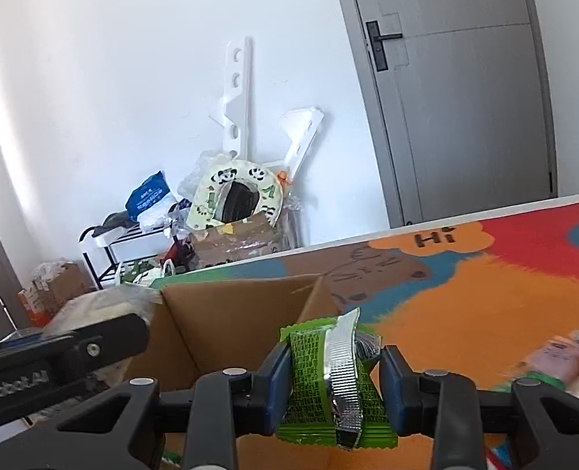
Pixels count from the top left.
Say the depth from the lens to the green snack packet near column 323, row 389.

approximately 0.12m

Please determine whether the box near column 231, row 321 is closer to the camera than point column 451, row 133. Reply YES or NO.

YES

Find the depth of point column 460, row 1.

approximately 1.57m

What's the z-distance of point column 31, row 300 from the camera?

approximately 2.37m

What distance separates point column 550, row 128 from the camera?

approximately 1.69m

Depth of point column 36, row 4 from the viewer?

approximately 1.86m

